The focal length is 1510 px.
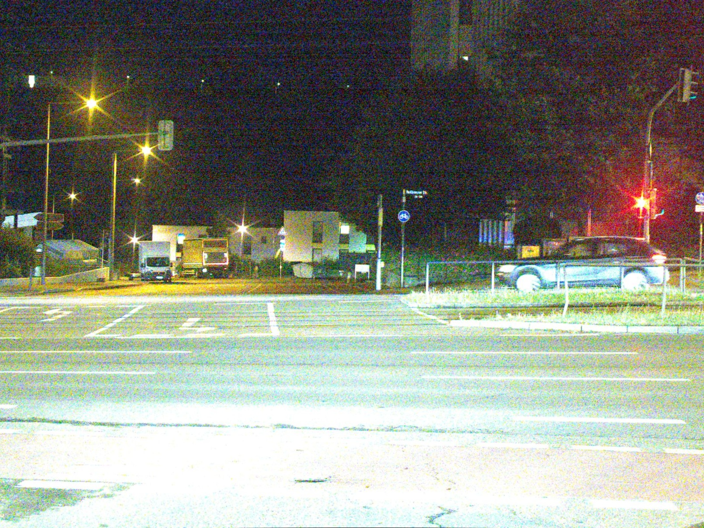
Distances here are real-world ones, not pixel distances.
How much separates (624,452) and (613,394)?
4.13 meters

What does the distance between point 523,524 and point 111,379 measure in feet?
29.2

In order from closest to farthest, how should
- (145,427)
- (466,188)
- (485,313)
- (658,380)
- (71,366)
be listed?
(145,427) → (658,380) → (71,366) → (485,313) → (466,188)

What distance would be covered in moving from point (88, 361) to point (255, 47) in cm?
1335

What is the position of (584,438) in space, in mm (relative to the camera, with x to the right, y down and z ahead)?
(1928, 1433, 12472)

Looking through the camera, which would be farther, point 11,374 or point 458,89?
point 458,89

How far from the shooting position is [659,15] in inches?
2260

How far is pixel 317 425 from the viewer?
12.8m

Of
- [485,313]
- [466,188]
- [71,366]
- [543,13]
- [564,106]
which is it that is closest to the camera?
[71,366]

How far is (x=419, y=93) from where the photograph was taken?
5916 centimetres

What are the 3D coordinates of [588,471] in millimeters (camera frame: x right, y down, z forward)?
(1640, 1436, 10483)

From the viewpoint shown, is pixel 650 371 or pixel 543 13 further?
pixel 543 13

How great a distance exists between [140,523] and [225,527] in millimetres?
468

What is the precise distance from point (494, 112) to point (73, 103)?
21.4 metres

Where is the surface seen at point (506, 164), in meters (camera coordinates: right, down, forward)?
(5.49, -3.50, 53.64)

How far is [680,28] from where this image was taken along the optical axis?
55331 millimetres

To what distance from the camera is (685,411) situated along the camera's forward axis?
47.2 feet

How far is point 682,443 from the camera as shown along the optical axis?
1218cm

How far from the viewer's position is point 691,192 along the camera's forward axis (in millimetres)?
51222

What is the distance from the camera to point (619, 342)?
72.0 ft

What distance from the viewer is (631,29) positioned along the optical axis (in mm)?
52062

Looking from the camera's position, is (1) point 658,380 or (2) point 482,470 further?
(1) point 658,380

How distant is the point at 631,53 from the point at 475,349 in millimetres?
36420
